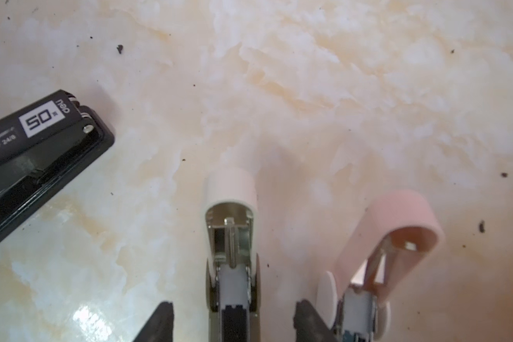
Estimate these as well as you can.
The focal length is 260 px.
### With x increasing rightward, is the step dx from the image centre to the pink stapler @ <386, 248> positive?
Yes.

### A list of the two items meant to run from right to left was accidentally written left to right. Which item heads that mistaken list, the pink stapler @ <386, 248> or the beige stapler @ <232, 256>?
The beige stapler.

